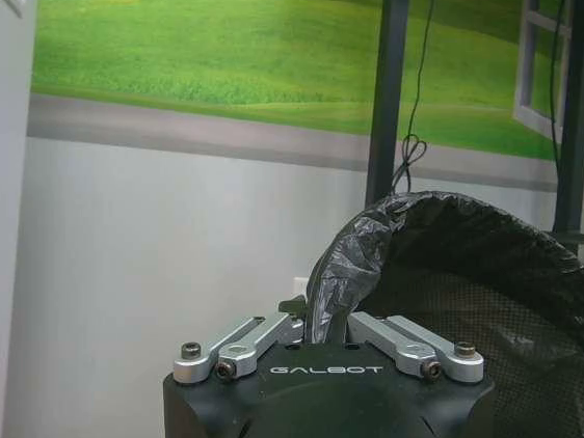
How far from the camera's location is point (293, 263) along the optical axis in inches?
36.92

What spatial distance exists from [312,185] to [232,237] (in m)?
0.217

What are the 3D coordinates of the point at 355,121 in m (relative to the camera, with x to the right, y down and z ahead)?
(0.151, -0.228, 0.959)

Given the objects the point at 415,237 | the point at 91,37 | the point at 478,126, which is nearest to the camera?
the point at 415,237

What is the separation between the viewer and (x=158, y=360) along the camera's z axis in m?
0.877

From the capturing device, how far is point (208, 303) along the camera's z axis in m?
0.897

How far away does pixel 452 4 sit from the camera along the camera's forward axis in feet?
3.304

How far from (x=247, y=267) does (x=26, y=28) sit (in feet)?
1.904

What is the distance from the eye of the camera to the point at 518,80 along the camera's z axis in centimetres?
106.3

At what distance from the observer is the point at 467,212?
10.03 inches

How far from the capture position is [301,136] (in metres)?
0.930

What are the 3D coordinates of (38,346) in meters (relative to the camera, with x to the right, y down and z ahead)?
(-0.509, 0.256, 0.820)

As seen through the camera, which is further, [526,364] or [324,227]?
[324,227]

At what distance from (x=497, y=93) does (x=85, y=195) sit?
1.016 meters

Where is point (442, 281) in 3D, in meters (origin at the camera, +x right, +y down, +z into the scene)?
(0.105, 0.044, 0.285)

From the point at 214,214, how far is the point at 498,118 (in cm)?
76.5

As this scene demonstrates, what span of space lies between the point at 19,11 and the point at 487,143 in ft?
3.314

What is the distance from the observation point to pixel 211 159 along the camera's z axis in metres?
0.884

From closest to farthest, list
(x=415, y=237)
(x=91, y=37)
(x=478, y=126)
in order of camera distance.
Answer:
(x=415, y=237), (x=91, y=37), (x=478, y=126)

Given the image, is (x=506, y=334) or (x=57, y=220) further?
(x=57, y=220)

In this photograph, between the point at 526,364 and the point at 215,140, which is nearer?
the point at 526,364

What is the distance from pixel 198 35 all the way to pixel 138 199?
14.66 inches

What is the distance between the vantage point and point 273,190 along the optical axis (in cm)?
91.9
